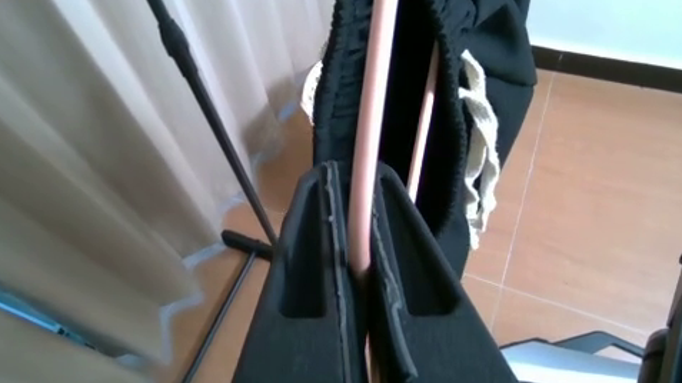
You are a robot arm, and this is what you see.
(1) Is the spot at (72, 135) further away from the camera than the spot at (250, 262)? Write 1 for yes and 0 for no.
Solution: 0
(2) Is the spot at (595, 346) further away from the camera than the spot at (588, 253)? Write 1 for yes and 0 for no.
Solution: 0
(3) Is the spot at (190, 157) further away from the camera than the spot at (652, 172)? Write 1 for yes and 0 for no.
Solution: 0
